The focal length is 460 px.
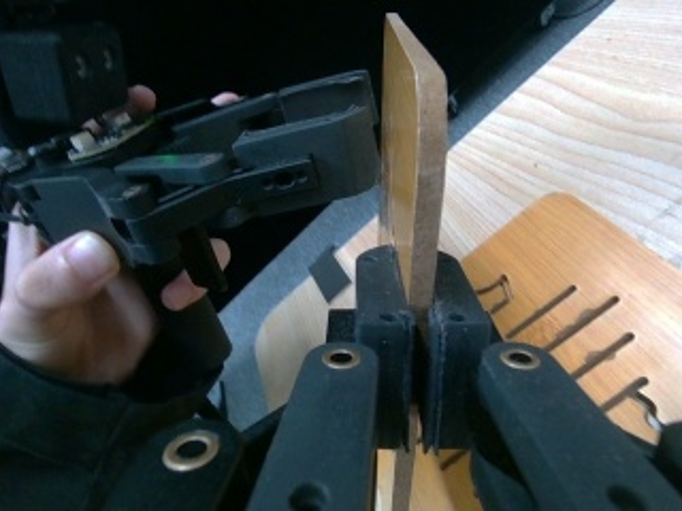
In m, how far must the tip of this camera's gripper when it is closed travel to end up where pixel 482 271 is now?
0.117

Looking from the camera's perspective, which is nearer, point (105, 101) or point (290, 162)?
point (290, 162)

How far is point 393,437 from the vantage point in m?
0.083

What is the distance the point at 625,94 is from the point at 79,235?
10.07 inches

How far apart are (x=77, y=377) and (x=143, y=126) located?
10.2 cm

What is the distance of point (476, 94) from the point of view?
4.781ft

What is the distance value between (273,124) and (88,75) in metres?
0.072

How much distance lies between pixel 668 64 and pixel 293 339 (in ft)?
0.844

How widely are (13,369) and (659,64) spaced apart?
12.63 inches

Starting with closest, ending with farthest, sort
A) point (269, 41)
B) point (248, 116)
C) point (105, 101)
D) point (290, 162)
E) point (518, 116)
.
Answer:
1. point (290, 162)
2. point (105, 101)
3. point (248, 116)
4. point (518, 116)
5. point (269, 41)

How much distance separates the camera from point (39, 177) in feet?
0.490

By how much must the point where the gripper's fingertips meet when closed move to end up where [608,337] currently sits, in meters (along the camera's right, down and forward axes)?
(0.081, 0.023, 0.048)

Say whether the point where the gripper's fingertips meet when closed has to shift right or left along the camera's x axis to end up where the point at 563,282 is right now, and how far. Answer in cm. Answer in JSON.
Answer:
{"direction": "right", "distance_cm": 7.7}

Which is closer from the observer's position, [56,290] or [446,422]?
[446,422]

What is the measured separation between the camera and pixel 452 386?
79 mm

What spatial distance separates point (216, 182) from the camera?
13.4cm

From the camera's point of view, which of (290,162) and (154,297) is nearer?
(290,162)

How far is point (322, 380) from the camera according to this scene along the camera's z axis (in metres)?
0.067

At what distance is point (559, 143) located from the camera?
0.801 feet

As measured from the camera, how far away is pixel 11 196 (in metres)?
0.155

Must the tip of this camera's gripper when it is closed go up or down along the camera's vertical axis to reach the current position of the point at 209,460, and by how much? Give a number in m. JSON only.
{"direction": "down", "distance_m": 0.018}

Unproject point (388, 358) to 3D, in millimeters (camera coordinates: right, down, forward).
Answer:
(8, 18, 80)

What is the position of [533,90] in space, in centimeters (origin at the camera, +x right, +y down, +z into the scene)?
(12.2, -10.5, 28.6)

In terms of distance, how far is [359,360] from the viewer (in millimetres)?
71

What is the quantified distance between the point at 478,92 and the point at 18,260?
150.0 centimetres

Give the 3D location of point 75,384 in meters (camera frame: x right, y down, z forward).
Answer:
(-0.103, 0.050, 0.183)

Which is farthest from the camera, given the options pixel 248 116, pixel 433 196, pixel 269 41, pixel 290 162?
pixel 269 41
